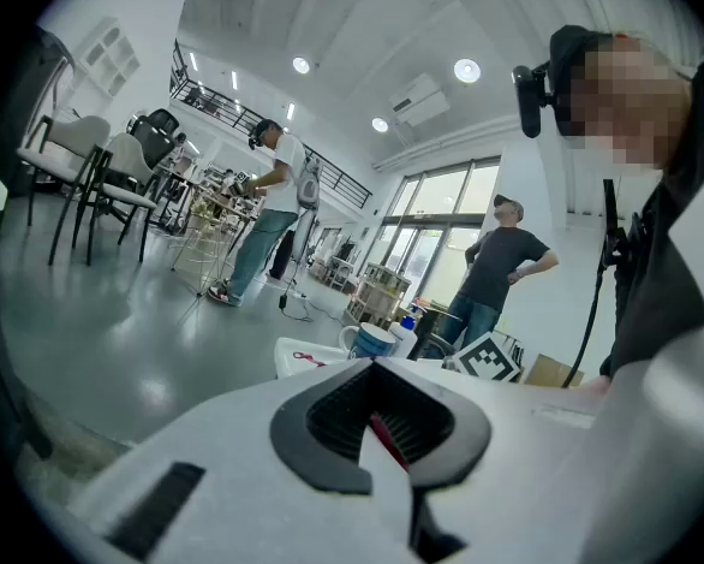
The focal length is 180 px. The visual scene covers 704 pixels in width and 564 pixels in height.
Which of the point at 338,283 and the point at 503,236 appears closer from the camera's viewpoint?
the point at 503,236

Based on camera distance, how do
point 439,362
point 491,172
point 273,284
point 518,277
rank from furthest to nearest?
point 491,172 → point 273,284 → point 518,277 → point 439,362

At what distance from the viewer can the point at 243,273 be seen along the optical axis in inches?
48.84

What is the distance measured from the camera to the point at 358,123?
4840 millimetres

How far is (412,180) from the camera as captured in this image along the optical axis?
17.107 feet

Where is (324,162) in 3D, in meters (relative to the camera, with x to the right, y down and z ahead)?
(-0.986, -4.012, 5.436)

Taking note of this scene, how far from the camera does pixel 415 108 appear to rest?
3.276 meters

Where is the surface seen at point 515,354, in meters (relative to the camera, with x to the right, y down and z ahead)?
(1.946, 0.918, 1.628)

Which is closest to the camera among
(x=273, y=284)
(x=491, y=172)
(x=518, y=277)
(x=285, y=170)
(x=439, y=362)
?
(x=439, y=362)

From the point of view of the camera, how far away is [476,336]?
98.4 centimetres

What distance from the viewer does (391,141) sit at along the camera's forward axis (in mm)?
5029

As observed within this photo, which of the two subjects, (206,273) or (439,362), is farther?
(206,273)

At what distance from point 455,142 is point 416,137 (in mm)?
1727

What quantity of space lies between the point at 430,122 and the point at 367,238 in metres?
3.978

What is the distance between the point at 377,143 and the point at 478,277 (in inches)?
255.29

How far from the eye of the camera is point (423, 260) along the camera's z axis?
3852 millimetres

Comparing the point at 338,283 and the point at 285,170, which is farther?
the point at 338,283

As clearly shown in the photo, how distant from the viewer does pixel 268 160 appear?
4596mm

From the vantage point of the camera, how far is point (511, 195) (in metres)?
2.217

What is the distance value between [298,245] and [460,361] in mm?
1334

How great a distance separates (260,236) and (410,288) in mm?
3340

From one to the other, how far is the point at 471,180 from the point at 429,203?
1.209 meters

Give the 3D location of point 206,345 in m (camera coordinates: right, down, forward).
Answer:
(-0.749, 0.332, 0.790)
